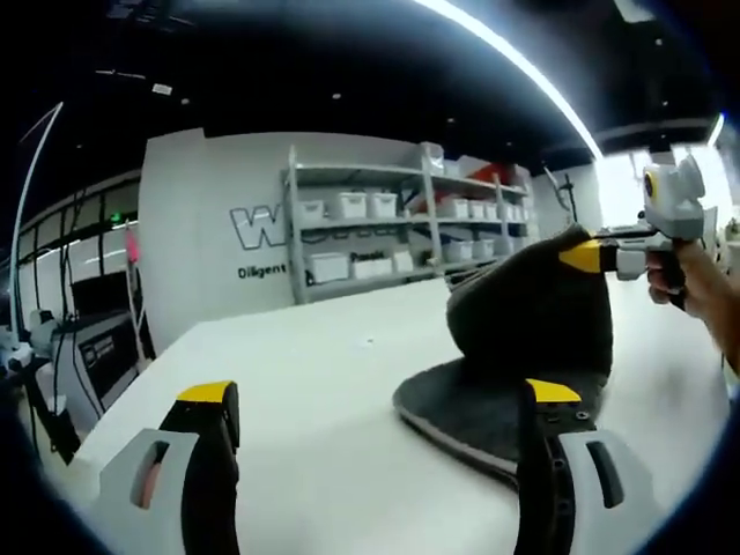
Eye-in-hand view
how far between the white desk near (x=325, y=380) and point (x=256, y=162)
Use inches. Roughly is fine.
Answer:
Roughly 110 inches in a straight line.
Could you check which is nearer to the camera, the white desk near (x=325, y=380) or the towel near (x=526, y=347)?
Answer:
That would be the towel.
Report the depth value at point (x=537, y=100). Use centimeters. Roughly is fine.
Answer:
Somewhere near 216 centimeters.
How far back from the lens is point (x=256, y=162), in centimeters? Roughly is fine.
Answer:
Estimated at 234 centimeters.
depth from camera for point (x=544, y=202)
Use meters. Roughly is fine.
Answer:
Estimated at 4.75 meters.
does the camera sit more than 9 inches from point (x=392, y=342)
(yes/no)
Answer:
yes
